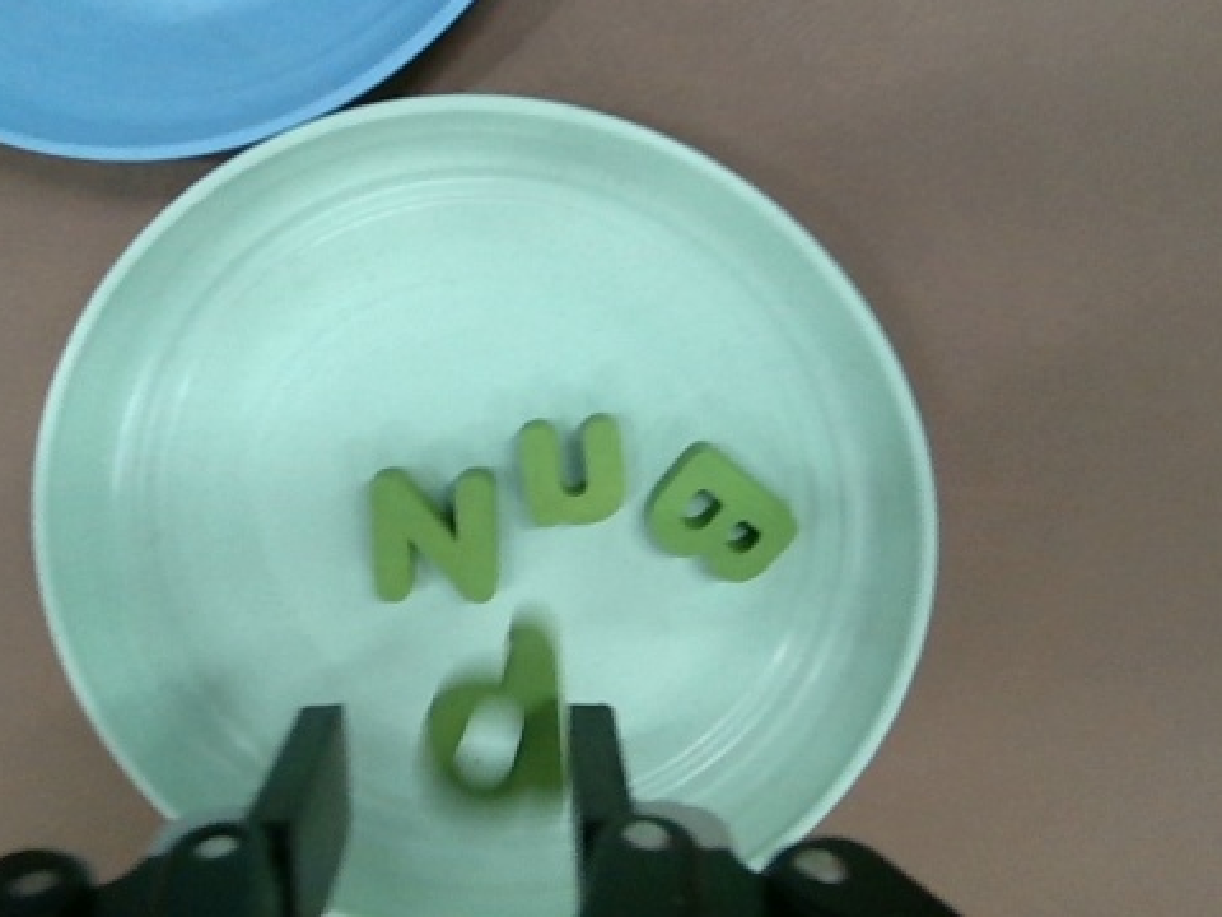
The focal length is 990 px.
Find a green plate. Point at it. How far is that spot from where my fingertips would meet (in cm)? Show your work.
Where the fingertips would meet: pixel (454, 752), depth ≈ 16.4 cm
Green plate: pixel (403, 281), depth ≈ 22.5 cm
Ahead = object depth - fingertip depth = 22.5 - 16.4 = 6.1 cm
Right of the fingertips ≈ -1.6 cm
Down from the fingertips ≈ -8.5 cm
Distance = √(ahead² + right² + down²) = √(6.1² + (-1.6)² + (-8.5)²) = 10.6 cm
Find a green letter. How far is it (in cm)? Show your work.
Pixel: (714, 515)
Edge pixels: (665, 479), (772, 562)
Size in the image = √((772 - 665)² + (562 - 479)²) = 135 px
Physical size ≈ 3.1 cm
Distance = focal length · physical size / size in the image = 990 · 3.1 / 135 = 22.7 cm
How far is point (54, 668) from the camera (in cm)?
26.0
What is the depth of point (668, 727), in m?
0.245
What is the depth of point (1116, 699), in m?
0.242
